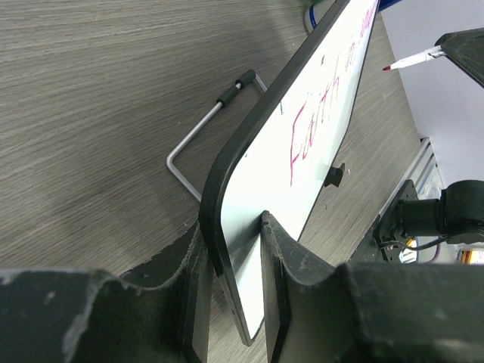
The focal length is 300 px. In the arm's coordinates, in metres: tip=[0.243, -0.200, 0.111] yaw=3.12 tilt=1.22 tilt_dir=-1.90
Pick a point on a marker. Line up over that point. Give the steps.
Marker: at (435, 52)
Where the gripper would land: (153, 230)
Gap right in the image ~ 0.181 m
Gap up in the image ~ 0.154 m
Image right, in the arm's axes = (cos(yaw), sin(yaw)) = (cos(3.12), sin(3.12)) = (-1.000, 0.022)
Image up, in the arm's axes = (-sin(yaw), cos(yaw)) = (-0.022, -1.000)
Move = gap right * image right + gap up * image up = 0.181 * (-1.000, 0.022) + 0.154 * (-0.022, -1.000) = (-0.184, -0.150) m
New position = tip + move = (0.243, -0.200) + (-0.184, -0.150) = (0.059, -0.350) m
Distance to move = sqrt((-0.184)**2 + (-0.150)**2) = 0.237 m
Lined up before the move (within 0.02 m)? 0.237 >= 0.02, so no
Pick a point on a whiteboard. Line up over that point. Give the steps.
Whiteboard: at (271, 168)
Where the gripper would land: (153, 230)
Gap right in the image ~ -0.001 m
Gap up in the image ~ 0.020 m
Image right, in the arm's axes = (cos(yaw), sin(yaw)) = (cos(3.12), sin(3.12)) = (-1.000, 0.022)
Image up, in the arm's axes = (-sin(yaw), cos(yaw)) = (-0.022, -1.000)
Move = gap right * image right + gap up * image up = -0.001 * (-1.000, 0.022) + 0.020 * (-0.022, -1.000) = (0.001, -0.020) m
New position = tip + move = (0.243, -0.200) + (0.001, -0.020) = (0.244, -0.220) m
Distance to move = sqrt(0.001**2 + (-0.020)**2) = 0.02002 m
Lined up before the move (within 0.02 m)? 0.02002 >= 0.02, so no
